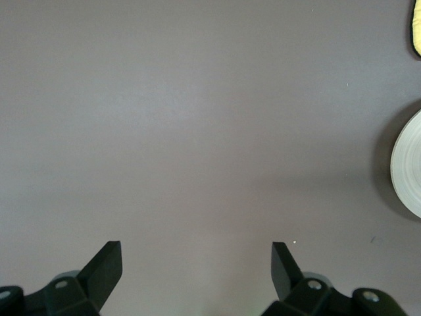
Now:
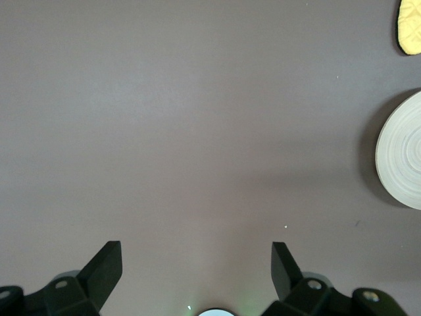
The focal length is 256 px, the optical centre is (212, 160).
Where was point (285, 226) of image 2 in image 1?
[295, 241]
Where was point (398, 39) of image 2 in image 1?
[414, 43]
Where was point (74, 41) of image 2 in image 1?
[78, 56]
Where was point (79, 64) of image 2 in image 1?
[84, 77]
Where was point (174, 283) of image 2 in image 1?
[179, 298]
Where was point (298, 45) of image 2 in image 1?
[304, 53]
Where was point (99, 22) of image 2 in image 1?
[102, 36]
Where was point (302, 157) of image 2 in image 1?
[311, 169]
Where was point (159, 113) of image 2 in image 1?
[162, 125]
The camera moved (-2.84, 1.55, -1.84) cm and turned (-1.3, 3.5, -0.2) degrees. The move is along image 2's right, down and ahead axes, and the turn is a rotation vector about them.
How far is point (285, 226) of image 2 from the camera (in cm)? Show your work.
Match in image 1: (295, 241)
Lens distortion: small
With the camera's turn undone = (295, 241) rotated by (1.3, -3.5, 0.2) degrees = (277, 234)
Parallax in x = 277 - 285 = -8 px, too small to triangulate
Depth ~ 67.5 cm
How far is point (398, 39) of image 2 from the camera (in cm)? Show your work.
Match in image 1: (414, 43)
Lens distortion: small
With the camera's turn undone = (414, 43) rotated by (1.3, -3.5, 0.2) degrees = (392, 42)
Parallax in x = 392 - 398 = -6 px, too small to triangulate
Depth ~ 57.2 cm
